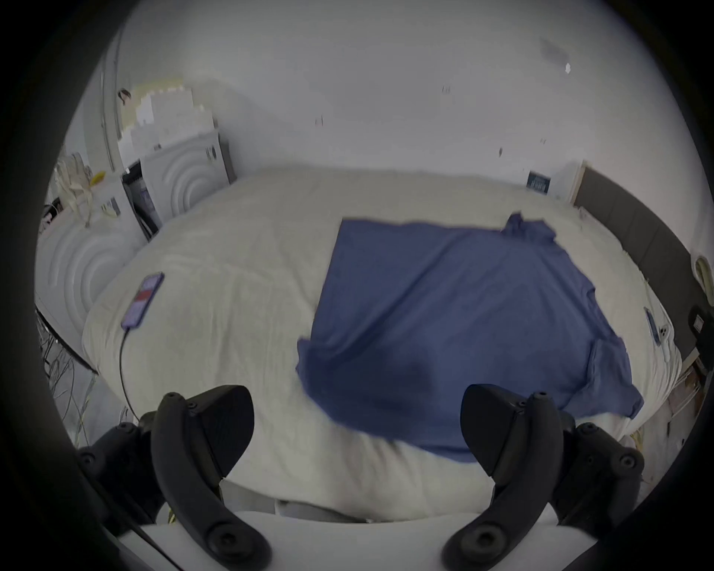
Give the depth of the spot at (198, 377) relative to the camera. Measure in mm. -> 223
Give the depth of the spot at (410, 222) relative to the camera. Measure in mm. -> 485
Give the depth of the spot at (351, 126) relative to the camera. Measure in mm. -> 887
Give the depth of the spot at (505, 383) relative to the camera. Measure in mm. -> 213
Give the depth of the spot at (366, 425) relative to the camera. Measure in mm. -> 194
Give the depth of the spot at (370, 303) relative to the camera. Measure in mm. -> 318
